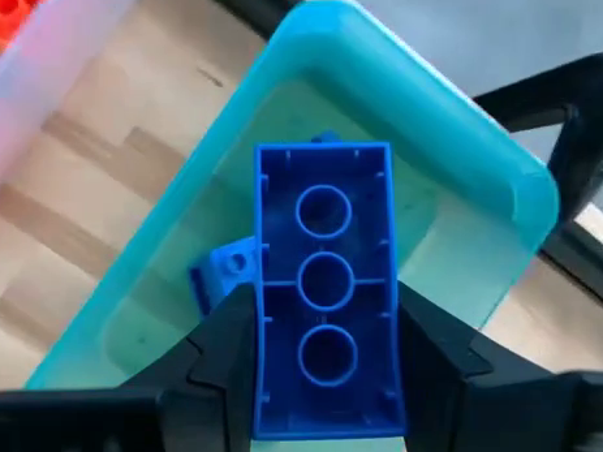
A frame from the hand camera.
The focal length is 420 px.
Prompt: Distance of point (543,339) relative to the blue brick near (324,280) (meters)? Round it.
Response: about 0.21 meters

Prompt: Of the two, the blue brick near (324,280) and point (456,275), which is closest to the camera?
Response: the blue brick near (324,280)

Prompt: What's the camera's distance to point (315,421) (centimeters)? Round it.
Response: about 9 centimeters

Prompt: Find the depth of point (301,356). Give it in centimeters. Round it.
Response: about 9 centimeters

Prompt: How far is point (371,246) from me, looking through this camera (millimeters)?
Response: about 95 millimeters

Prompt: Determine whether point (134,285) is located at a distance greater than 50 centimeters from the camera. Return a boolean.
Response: false

